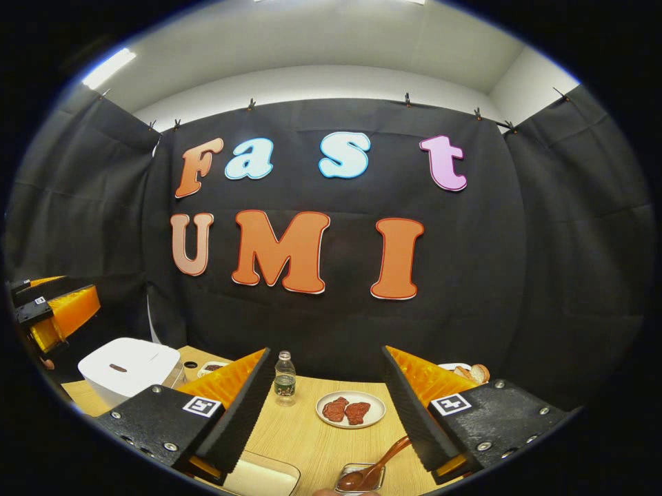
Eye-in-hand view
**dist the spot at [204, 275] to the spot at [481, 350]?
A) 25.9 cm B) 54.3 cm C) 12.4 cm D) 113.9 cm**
D) 113.9 cm

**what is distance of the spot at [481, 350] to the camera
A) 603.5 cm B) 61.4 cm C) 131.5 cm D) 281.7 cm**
B) 61.4 cm

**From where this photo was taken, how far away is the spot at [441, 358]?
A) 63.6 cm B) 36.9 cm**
A) 63.6 cm

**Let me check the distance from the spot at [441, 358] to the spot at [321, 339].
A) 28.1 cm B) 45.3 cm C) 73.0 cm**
B) 45.3 cm

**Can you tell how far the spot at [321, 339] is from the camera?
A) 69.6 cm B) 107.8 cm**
A) 69.6 cm

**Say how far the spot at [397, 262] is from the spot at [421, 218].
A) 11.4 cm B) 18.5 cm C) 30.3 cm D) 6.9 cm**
B) 18.5 cm

